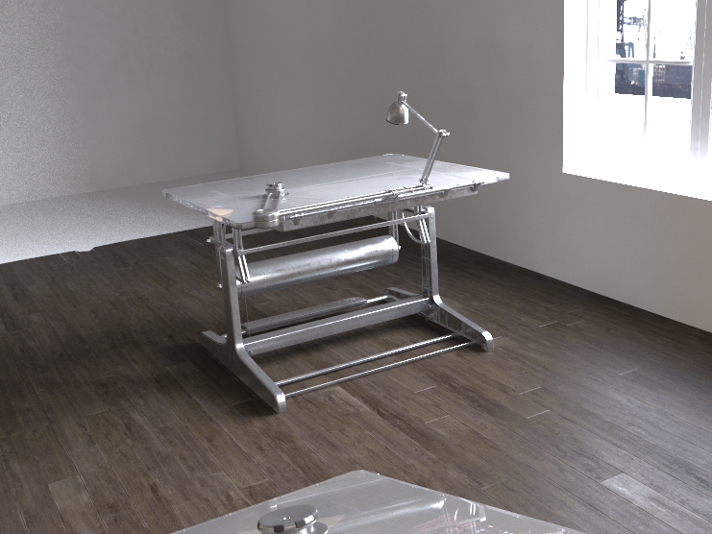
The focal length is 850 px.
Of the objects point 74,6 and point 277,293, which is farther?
point 74,6

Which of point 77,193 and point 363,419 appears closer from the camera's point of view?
point 363,419

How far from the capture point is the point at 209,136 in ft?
27.1

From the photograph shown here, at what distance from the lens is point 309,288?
15.7ft

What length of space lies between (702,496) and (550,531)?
174cm

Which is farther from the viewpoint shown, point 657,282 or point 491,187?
point 491,187

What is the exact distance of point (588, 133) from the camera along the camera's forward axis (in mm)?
4513

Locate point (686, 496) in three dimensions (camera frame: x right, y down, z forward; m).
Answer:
(1.01, 0.70, 2.70)

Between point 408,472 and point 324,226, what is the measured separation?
3396 millimetres

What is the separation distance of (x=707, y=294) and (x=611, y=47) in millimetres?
1427

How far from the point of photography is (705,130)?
389 cm

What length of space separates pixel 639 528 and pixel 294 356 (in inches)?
69.4

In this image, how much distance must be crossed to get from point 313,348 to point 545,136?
1735mm

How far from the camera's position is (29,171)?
7471 mm

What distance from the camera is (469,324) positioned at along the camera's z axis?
3.92m

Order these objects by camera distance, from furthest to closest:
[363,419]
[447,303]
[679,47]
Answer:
[679,47] > [447,303] > [363,419]

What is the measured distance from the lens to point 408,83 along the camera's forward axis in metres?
5.60

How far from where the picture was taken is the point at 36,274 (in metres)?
5.33

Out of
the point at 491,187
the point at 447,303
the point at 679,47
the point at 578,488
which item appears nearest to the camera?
the point at 578,488

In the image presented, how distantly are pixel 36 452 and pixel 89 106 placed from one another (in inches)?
202

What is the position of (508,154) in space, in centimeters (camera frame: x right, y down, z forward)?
(87, -64, 487)

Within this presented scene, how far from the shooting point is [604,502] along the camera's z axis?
2.68m

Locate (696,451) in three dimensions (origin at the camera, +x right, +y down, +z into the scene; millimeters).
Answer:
(1140, 619, 2944)
